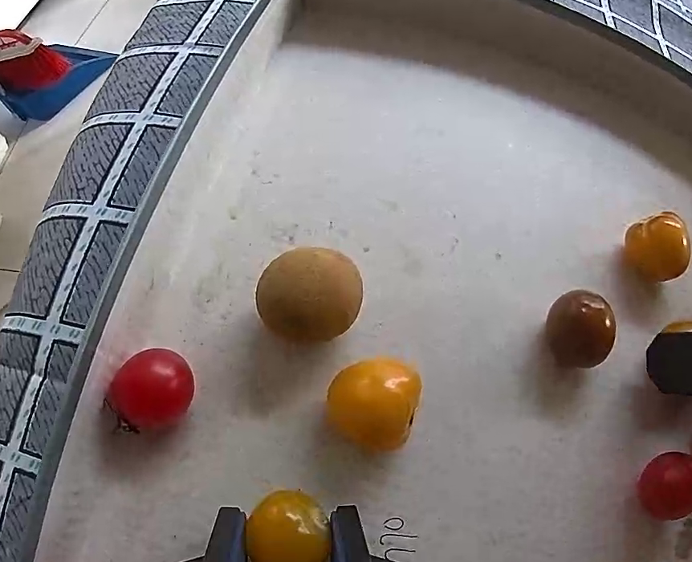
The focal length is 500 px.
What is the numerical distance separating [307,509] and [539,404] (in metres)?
0.08

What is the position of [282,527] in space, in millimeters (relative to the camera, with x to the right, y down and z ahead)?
(-14, 56, 102)

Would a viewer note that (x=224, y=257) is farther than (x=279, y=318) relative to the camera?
Yes

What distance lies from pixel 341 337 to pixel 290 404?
0.02 m

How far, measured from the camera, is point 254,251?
153 mm

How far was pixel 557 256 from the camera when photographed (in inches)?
6.34

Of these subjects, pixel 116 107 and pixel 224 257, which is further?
pixel 116 107

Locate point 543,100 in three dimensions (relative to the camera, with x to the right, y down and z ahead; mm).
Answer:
(85, -81, 193)

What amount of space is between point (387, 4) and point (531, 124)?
3.20 inches

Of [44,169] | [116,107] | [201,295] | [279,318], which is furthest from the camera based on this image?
[44,169]

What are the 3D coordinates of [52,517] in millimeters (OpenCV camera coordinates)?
(-71, 55, 94)

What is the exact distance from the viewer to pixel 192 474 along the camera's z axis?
0.405 feet

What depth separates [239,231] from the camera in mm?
155

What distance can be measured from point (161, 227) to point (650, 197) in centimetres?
18.7

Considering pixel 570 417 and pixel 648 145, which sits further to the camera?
pixel 648 145

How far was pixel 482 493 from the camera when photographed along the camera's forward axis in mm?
127

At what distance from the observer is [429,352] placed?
0.14m

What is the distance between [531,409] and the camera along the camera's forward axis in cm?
13.9

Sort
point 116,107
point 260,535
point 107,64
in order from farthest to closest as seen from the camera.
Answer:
point 107,64 > point 116,107 > point 260,535

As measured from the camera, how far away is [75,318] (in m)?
0.14

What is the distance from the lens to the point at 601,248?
16.5 cm

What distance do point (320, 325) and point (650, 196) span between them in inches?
6.12

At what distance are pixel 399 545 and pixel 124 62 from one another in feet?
0.71
